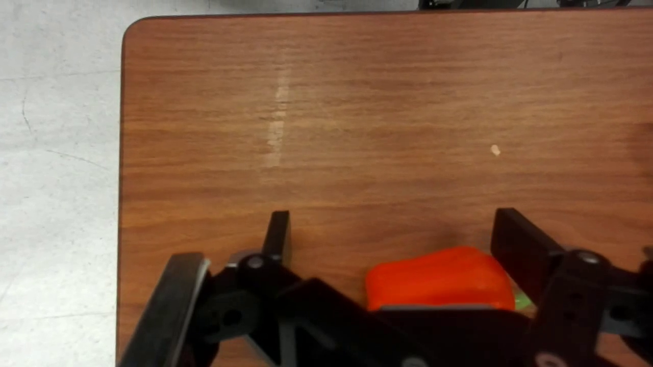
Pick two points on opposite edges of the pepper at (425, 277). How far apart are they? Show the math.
Actual size ≈ 5.9 cm
Endpoints: (365, 278), (509, 277)
Size in the image = √((509 − 365)² + (278 − 277)²) = 144 px
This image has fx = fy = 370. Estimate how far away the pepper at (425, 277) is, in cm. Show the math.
Depth = focal length × actual size / size in the image = 370 × 5.9 / 144 = 15.2 cm
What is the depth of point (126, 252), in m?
0.18
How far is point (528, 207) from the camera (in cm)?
18.7
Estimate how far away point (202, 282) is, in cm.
10.4
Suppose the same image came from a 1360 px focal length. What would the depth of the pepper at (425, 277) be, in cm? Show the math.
Depth = focal length × actual size / size in the image = 1360 × 5.9 / 144 = 55.7 cm
